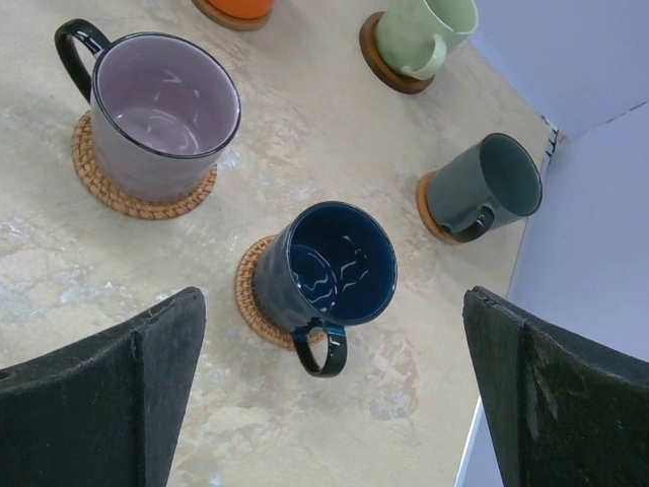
(1) Range to pixel (621, 298) (centimeters)? Just the number.
Solution: 43.0
(2) Tell me how far it is between pixel (387, 407) and pixel (461, 304). I need it in centimeters. Just the number.
Solution: 14.7
(3) Depth estimate for pixel (387, 407), please. I need it in centimeters. Just the number.
Solution: 39.3
